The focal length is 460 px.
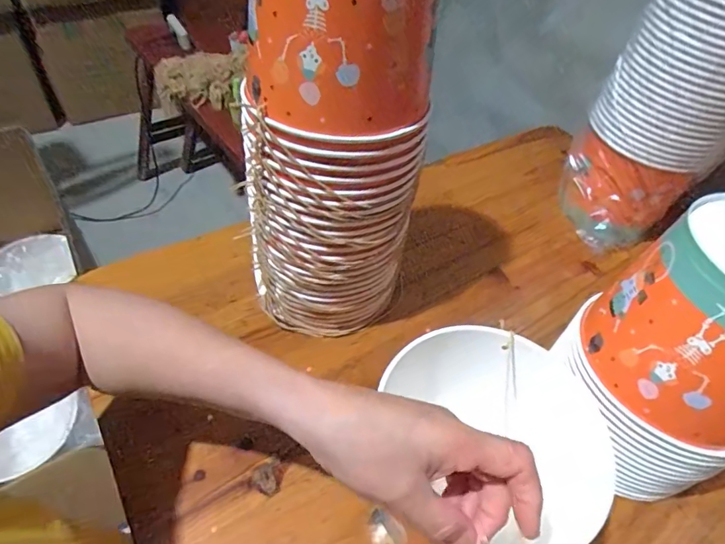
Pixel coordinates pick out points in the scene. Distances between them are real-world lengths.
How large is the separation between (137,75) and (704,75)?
63.48 inches

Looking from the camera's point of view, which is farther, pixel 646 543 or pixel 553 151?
pixel 553 151

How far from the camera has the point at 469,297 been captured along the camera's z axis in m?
0.580

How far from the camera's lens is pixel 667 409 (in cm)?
34.3

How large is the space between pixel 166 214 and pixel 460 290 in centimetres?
133.6

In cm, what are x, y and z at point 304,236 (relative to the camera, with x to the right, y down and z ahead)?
(-5.2, -3.2, 41.8)

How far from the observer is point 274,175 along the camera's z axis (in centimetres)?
38.6

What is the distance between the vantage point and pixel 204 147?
1693 mm

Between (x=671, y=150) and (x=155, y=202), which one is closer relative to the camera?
(x=671, y=150)

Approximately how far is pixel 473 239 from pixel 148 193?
1339 millimetres

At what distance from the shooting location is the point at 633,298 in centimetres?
35.7

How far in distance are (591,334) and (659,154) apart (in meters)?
0.309

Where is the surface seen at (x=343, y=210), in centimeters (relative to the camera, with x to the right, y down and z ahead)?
(-1.6, -5.2, 39.4)

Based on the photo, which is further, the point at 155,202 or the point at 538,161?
the point at 155,202

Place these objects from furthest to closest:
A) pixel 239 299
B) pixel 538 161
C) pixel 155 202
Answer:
1. pixel 155 202
2. pixel 538 161
3. pixel 239 299

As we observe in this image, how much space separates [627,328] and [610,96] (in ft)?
1.209

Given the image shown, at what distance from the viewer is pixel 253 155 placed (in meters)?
0.382

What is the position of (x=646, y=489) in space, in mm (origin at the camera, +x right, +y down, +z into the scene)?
(248, 190, 403)

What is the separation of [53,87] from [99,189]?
0.414m

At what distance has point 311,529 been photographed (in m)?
0.384

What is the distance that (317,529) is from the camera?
15.13 inches

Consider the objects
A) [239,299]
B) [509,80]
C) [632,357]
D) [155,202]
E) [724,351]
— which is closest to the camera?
[724,351]

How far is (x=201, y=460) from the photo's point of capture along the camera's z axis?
1.344ft
